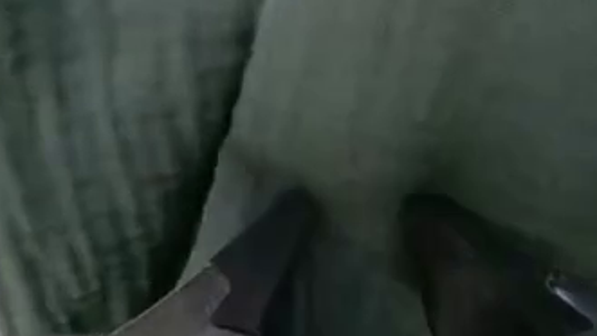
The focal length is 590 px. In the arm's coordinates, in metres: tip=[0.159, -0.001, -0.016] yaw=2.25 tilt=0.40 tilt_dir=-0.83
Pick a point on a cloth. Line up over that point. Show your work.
Cloth: at (350, 250)
Going straight down, the gripper lands at: (363, 220)
Error right in the picture ≈ -0.001 m
Error up in the picture ≈ -0.007 m
Picture right, in the arm's axes = (cos(yaw), sin(yaw)) = (cos(2.25), sin(2.25)) = (-0.628, 0.778)
Picture up, in the arm's axes = (-sin(yaw), cos(yaw)) = (-0.778, -0.628)
Move = error right × picture right + error up × picture up = -0.001 × (-0.628, 0.778) + (-0.007) × (-0.778, -0.628) = (0.006, 0.004) m
New position = tip + move = (0.159, -0.001) + (0.006, 0.004) = (0.165, 0.003) m
Length of the move = √(0.006² + 0.004²) = 0.007 m
Lined up before the move (within 0.02 m)? 0.007 < 0.02, so yes
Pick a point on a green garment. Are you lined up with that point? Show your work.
Green garment: at (350, 177)
Going straight down, the gripper lands at: (363, 220)
Error right in the picture ≈ -0.002 m
Error up in the picture ≈ 0.009 m
Picture right, in the arm's axes = (cos(yaw), sin(yaw)) = (cos(2.25), sin(2.25)) = (-0.628, 0.778)
Picture up, in the arm's axes = (-sin(yaw), cos(yaw)) = (-0.778, -0.628)
Move = error right × picture right + error up × picture up = -0.002 × (-0.628, 0.778) + 0.009 × (-0.778, -0.628) = (-0.006, -0.007) m
New position = tip + move = (0.159, -0.001) + (-0.006, -0.007) = (0.153, -0.008) m
Length of the move = √((-0.006)² + (-0.007)²) = 0.009 m
Lined up (within 0.02 m)? 0.009 < 0.02, so yes
